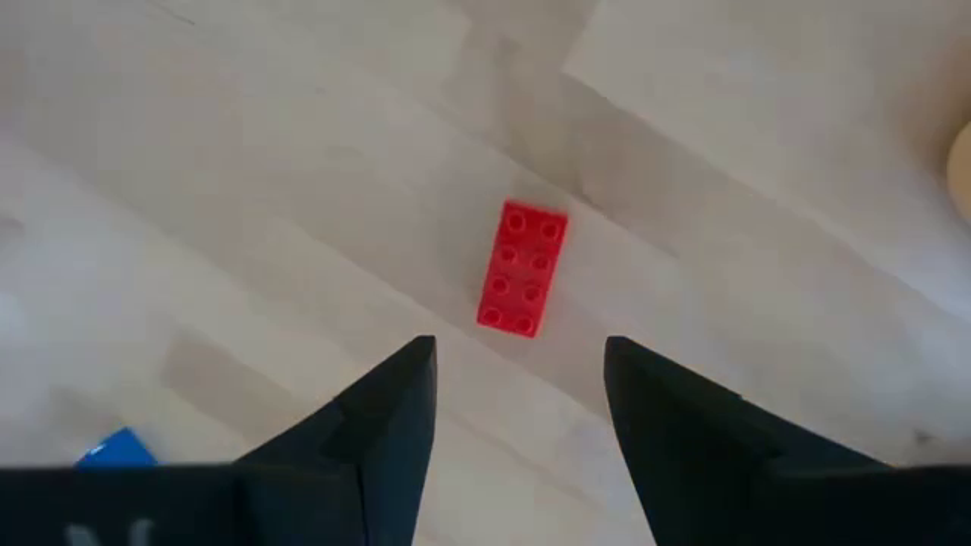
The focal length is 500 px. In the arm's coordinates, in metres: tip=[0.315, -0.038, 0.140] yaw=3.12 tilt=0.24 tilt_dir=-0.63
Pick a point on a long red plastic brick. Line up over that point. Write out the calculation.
Long red plastic brick: pixel (522, 269)
Where the gripper would land: (562, 246)
Offset right in the picture ≈ -0.019 m
Offset up in the picture ≈ -0.012 m
Picture right, in the arm's axes = (cos(yaw), sin(yaw)) = (cos(3.12), sin(3.12)) = (-1.000, 0.022)
Picture up, in the arm's axes = (-sin(yaw), cos(yaw)) = (-0.022, -1.000)
Move = offset right × picture right + offset up × picture up = -0.019 × (-1.000, 0.022) + (-0.012) × (-0.022, -1.000) = (0.019, 0.012) m
Target = tip + move = (0.315, -0.038) + (0.019, 0.012) = (0.334, -0.026) m
Distance to move = √(0.019² + 0.012²) = 0.022 m
Lined up to begin with (within 0.02 m)? 0.022 ≥ 0.02, so no
